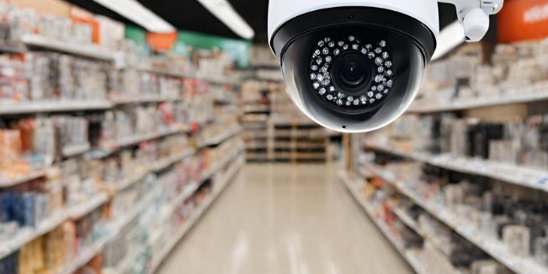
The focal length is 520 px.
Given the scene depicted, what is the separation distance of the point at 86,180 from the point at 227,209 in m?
4.39

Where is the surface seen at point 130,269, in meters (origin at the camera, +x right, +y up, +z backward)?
(-1.07, -0.99, -3.97)

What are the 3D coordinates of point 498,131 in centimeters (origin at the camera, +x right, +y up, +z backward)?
(137, 3, -314)

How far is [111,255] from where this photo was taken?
3.70 m

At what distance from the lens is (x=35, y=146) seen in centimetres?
286

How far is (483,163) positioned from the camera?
3.21m

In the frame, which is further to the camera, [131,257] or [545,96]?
[131,257]

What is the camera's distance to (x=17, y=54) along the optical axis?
273 cm

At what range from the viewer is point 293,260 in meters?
5.08

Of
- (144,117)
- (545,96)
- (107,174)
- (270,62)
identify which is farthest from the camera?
(270,62)

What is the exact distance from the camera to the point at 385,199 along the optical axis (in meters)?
6.20

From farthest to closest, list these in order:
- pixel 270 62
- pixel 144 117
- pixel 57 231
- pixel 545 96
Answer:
pixel 270 62, pixel 144 117, pixel 57 231, pixel 545 96

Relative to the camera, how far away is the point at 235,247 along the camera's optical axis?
5531 millimetres

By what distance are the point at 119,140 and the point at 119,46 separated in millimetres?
770

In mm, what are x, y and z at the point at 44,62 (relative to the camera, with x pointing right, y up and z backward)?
(-1225, 396, -2847)

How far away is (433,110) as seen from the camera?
4991mm

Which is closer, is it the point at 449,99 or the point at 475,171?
the point at 475,171

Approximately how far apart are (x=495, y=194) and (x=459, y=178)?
3.49ft

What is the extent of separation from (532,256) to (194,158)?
519 cm

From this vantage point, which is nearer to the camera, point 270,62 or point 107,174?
point 107,174

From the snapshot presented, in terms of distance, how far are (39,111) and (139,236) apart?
5.36 ft

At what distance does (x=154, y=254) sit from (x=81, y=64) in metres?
2.08

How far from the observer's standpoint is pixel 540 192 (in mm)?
3218
